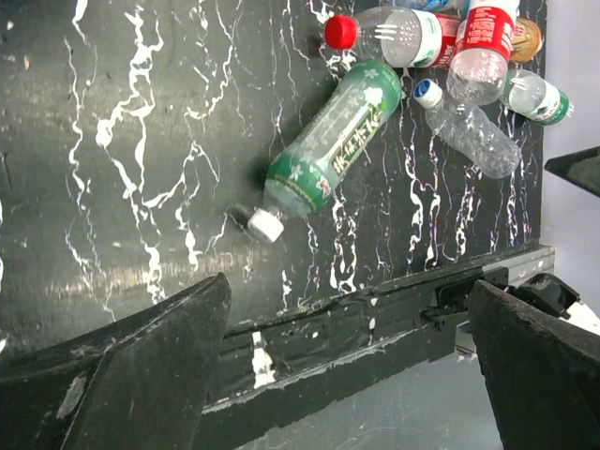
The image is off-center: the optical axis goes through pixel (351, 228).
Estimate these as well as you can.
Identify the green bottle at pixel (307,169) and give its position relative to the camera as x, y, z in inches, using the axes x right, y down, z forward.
(-1.6, -2.1, 14.5)
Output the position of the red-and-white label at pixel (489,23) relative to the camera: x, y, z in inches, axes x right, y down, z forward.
(5.9, -8.8, 17.2)
